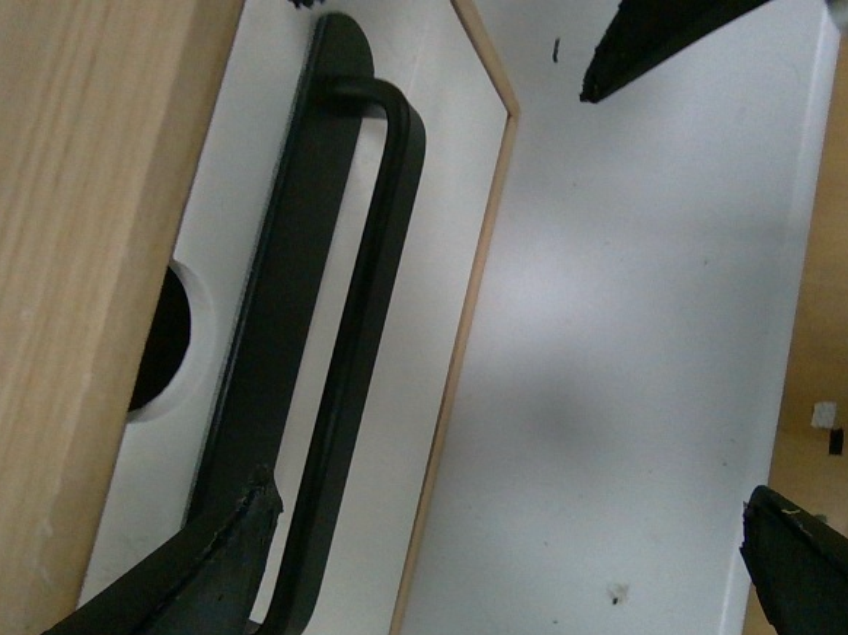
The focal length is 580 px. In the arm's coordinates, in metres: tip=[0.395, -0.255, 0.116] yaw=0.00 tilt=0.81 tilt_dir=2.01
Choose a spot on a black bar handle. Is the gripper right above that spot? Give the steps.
Black bar handle: pixel (369, 95)
Where the gripper would land: (627, 477)
Offset right in the picture ≈ -0.053 m
Offset up in the picture ≈ 0.112 m
Picture right, in the arm's axes = (cos(yaw), sin(yaw)) = (cos(0.00), sin(0.00)) = (1.000, 0.000)
Picture up, in the arm's axes = (-sin(yaw), cos(yaw)) = (0.000, 1.000)
Move = offset right × picture right + offset up × picture up = -0.053 × (1.000, 0.000) + 0.112 × (0.000, 1.000) = (-0.053, 0.112) m
New position = tip + move = (0.395, -0.255) + (-0.053, 0.112) = (0.342, -0.143) m
Length of the move = √((-0.053)² + 0.112²) = 0.124 m
Lined up (within 0.02 m)? 0.124 ≥ 0.02, so no
